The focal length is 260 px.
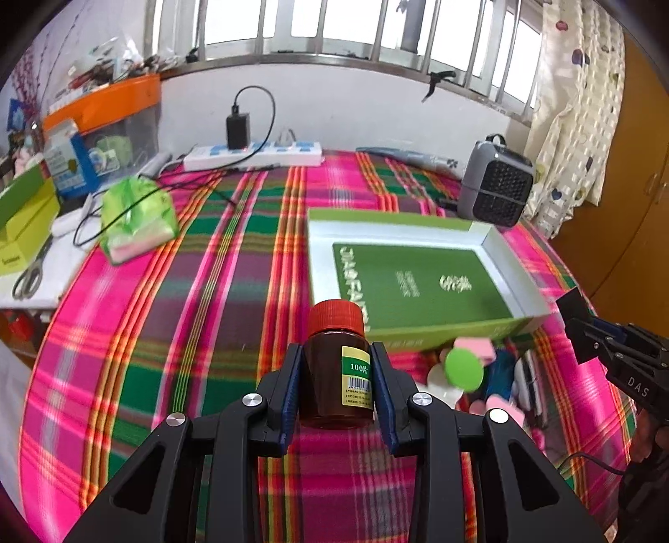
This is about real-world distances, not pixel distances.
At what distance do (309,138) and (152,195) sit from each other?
0.443 meters

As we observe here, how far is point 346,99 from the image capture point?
1.667 ft

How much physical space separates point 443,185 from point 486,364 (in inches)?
15.01

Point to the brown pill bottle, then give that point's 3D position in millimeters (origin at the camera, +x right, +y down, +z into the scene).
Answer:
(336, 368), at (1, 32, 95)

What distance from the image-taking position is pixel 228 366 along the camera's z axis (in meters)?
0.168

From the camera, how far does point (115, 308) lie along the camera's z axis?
0.181 metres

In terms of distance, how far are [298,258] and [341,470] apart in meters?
0.190

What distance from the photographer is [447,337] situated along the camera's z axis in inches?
7.11

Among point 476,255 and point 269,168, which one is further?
point 269,168

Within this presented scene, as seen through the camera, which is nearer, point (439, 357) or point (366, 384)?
point (366, 384)

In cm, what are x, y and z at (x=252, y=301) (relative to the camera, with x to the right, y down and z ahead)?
(-6.8, 1.5, 21.0)

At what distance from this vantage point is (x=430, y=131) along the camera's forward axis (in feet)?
1.926

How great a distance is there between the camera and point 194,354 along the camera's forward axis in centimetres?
16.9

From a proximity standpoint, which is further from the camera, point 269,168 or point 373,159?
point 373,159

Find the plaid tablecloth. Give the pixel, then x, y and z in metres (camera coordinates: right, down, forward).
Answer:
[200,317], at (-0.110, 0.028, 0.193)

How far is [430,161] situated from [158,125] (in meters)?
0.652

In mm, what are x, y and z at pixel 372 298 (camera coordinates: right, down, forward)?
(34, 13, 224)

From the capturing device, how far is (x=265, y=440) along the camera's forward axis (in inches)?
2.50

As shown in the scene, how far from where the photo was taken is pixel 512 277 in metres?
0.253
